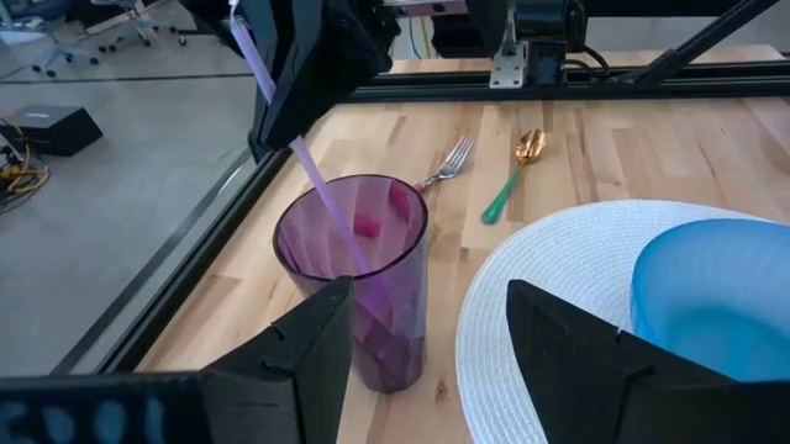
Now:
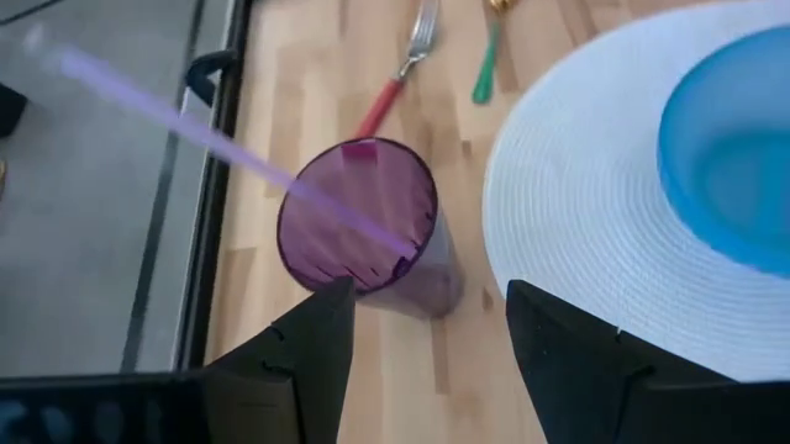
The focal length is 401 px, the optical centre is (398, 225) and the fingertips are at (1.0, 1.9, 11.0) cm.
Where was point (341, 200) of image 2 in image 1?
[347, 213]
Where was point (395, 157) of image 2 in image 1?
[409, 198]
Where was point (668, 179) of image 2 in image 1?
[636, 310]
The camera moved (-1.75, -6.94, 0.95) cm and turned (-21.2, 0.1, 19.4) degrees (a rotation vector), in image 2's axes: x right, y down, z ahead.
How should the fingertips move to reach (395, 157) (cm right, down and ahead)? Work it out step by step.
Same point in image 1: (409, 198)
Lens distortion: small
With the camera's turn undone = (409, 198) rotated by (21.2, -0.1, -19.4) degrees = (372, 38)
Parallax in y = 38 - 157 = -119 px
Pixels from centre = 38 - 225 = -187 px
Depth = (focal length * move down - pixels from centre * move ahead) / parallax = (401 * (-6.94) - (-187) * 0.95) / (-119) = (-2782.94 - (-177.65)) / (-119) = -2605.29 / (-119) = 21.9 cm
Right of the camera = (x - centre x) * depth / focal length = (395 - 398) * 21.9 / 401 = -0.2 cm
Down from the camera = (y - centre y) * depth / focal length = (157 - 225) * 21.9 / 401 = -3.7 cm
Offset = (right, down, depth) - fingertips = (-0.2, -3.7, 21.9) - (1.0, 1.9, 11.0) = (-1.2, -5.6, 10.9) cm
Between the fingers? no
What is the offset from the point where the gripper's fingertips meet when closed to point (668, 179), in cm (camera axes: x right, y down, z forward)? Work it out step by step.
Same point in image 1: (636, 310)
Lens distortion: small
With the camera's turn undone = (636, 310) rotated by (21.2, -0.1, -19.4) degrees = (631, 76)
Parallax in y = 76 - 179 = -103 px
Pixels from centre = 76 - 225 = -149 px
Depth = (focal length * move down - pixels from centre * move ahead) / parallax = (401 * (-6.94) - (-149) * 0.95) / (-103) = (-2782.94 - (-141.55)) / (-103) = -2641.39 / (-103) = 25.6 cm
Right of the camera: about 17.4 cm
Down from the camera: about -3.0 cm
Offset = (right, down, depth) - fingertips = (17.4, -3.0, 25.6) - (1.0, 1.9, 11.0) = (16.4, -4.9, 14.6) cm
Between the fingers? no
